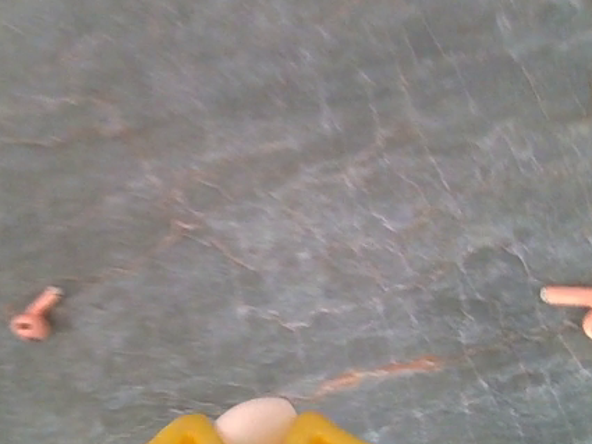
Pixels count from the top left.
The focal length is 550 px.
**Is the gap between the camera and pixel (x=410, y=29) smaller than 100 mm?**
no

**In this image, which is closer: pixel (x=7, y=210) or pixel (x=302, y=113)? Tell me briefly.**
That's pixel (x=302, y=113).

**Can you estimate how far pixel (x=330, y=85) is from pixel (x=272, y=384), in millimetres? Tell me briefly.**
About 137 mm.

